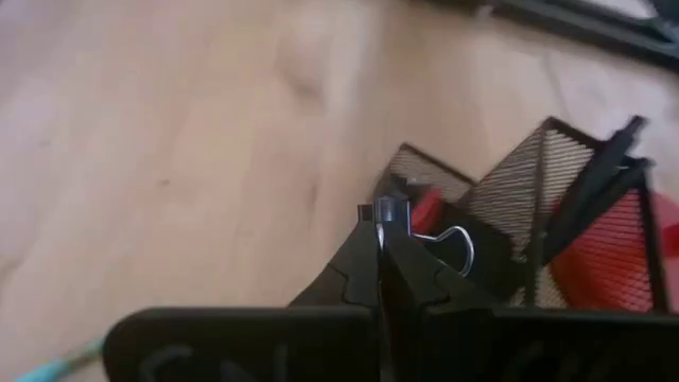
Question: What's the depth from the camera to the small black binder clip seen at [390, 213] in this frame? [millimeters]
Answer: ~110 mm.

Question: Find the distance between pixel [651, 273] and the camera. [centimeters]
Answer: ~13.3 cm.

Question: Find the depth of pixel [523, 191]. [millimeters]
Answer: ~171 mm.

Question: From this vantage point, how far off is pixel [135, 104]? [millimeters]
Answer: ~219 mm.

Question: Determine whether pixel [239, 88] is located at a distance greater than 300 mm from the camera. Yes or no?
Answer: No.

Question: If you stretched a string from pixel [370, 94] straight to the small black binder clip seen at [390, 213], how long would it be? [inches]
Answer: ~7.5 in.

